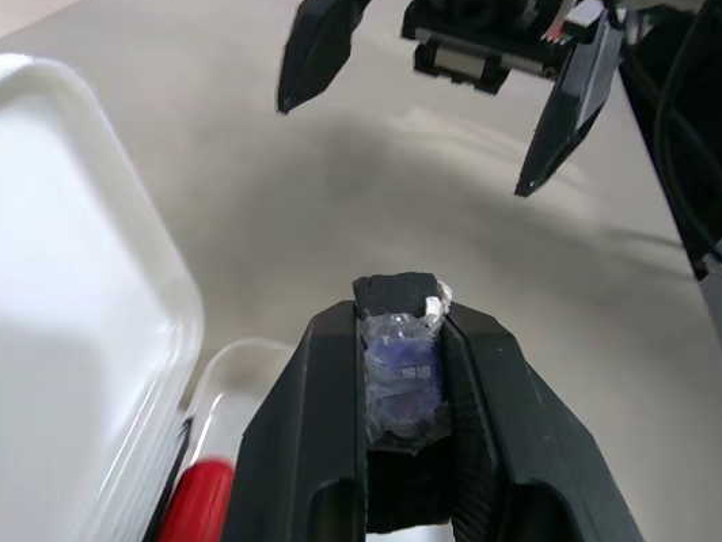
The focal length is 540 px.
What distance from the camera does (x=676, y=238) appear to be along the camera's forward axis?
0.321m

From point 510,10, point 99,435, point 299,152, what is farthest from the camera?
point 299,152

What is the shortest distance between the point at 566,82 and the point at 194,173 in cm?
16.9

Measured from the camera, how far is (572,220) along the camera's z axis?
1.005ft

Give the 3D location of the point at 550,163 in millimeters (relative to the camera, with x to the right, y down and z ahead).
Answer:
(56, -32, 159)

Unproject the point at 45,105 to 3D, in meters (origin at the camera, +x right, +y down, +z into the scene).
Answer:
(-0.073, -0.038, 0.123)

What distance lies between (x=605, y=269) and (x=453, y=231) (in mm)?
86

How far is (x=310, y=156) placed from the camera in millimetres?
289

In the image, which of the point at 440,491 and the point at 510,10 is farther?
the point at 510,10

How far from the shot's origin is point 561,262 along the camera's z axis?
27.6 centimetres

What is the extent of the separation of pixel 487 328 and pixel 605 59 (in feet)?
0.516

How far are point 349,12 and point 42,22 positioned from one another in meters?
0.234

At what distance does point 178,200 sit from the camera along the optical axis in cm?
24.0

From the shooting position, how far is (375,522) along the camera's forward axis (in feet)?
0.250

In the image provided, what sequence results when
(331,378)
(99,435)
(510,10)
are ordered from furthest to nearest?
(510,10)
(99,435)
(331,378)

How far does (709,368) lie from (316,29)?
0.757 ft

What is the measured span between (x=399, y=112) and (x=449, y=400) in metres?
0.295

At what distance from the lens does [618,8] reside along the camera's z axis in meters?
0.232

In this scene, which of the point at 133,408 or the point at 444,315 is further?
the point at 133,408

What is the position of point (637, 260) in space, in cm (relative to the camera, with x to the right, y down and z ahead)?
(15.4, -0.6, 29.6)

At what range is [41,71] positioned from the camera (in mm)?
118

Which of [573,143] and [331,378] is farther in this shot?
[573,143]

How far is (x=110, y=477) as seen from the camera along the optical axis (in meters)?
0.149
